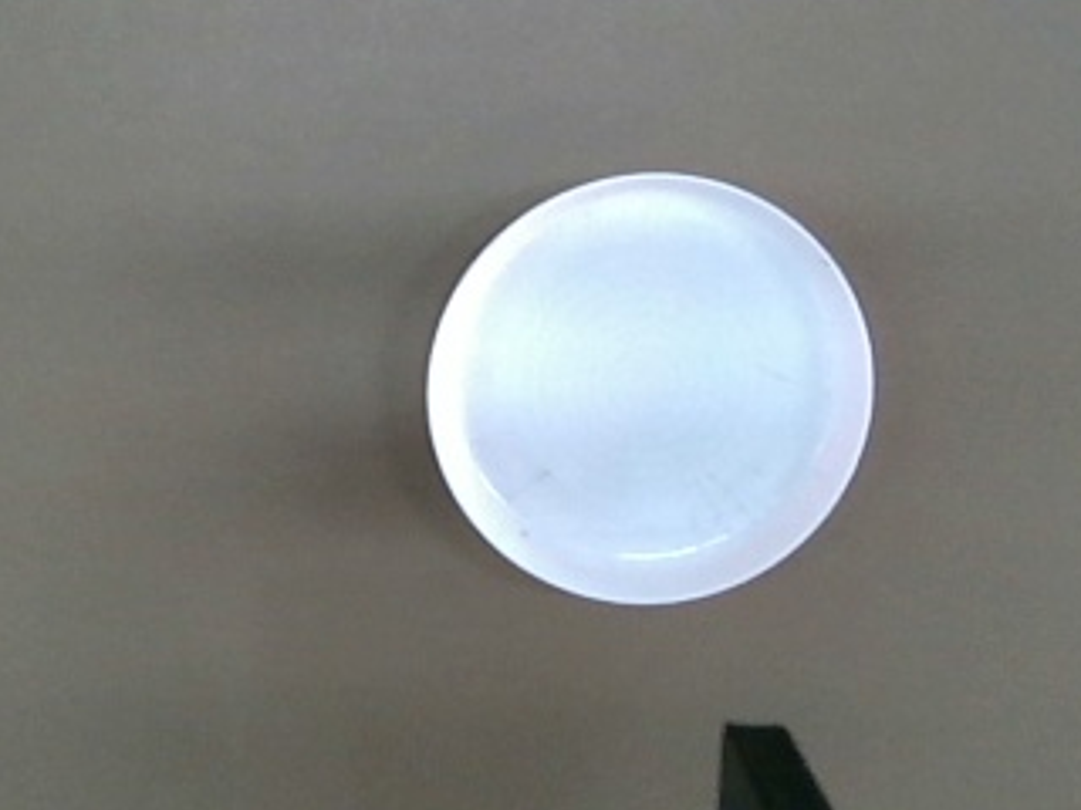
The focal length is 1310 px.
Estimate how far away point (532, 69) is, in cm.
54.1
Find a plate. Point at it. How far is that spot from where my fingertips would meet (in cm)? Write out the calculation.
Where the fingertips would meet: pixel (347, 754), depth ≈ 16.4 cm
Plate: pixel (653, 372), depth ≈ 55.7 cm
Forward = object depth - fingertip depth = 55.7 - 16.4 = 39.3 cm
Right of the fingertips ≈ 10.4 cm
Down from the fingertips ≈ -2.0 cm
Straight-line distance = sqrt(forward^2 + right^2 + down^2) = sqrt(39.3^2 + 10.4^2 + (-2.0)^2) = 40.7 cm
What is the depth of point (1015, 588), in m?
0.57
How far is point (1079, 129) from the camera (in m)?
0.54
